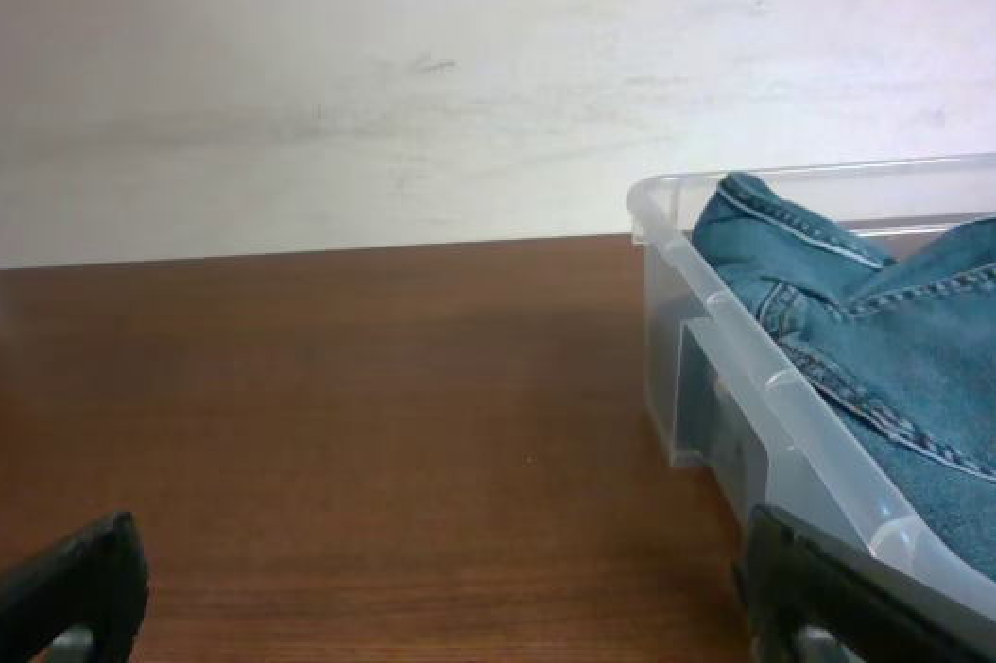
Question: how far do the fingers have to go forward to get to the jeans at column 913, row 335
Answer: Looks like 6.6 in.

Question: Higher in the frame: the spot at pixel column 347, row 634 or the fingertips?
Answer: In the frame, the fingertips appear higher than the spot at pixel column 347, row 634.

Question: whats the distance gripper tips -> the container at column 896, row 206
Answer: Close to 14.3 in.

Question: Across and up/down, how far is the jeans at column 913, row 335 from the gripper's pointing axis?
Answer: Shift 8.0 in right and 1.9 in down.

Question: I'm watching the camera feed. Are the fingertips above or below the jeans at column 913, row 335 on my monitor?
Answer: In the photo, the fingertips are below the jeans at column 913, row 335.

